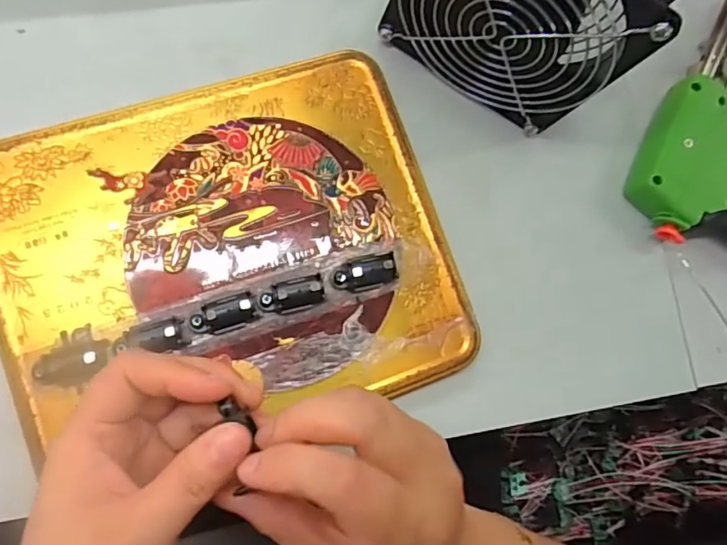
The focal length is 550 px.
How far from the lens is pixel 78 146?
0.917 feet

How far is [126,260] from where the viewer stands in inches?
10.89

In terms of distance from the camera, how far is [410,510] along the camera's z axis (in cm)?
18.0

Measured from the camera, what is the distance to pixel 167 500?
177 mm

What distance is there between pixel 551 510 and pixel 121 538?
66.6 cm

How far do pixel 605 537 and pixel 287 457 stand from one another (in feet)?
2.420

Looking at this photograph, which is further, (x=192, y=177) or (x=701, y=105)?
(x=701, y=105)

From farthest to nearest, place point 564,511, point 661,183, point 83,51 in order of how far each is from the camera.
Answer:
point 564,511, point 661,183, point 83,51

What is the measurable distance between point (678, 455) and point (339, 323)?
67.1 cm

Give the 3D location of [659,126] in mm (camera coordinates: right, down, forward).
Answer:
(183, -91, 360)

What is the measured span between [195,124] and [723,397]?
30.36 inches

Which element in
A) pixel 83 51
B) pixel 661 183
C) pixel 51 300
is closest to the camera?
pixel 51 300

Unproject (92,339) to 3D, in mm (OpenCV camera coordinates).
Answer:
(-135, 33, 266)

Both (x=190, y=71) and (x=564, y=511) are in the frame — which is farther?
(x=564, y=511)

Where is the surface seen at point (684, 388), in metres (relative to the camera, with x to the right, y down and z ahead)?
(0.196, 0.071, 0.356)

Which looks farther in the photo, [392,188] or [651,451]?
[651,451]

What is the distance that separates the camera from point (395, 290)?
0.308 metres

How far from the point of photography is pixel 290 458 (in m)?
0.179

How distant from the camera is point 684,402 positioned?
0.757m

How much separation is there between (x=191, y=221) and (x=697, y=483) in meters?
0.763

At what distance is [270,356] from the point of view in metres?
0.286

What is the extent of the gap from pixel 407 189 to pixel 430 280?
54 millimetres

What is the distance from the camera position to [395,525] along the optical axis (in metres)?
0.176
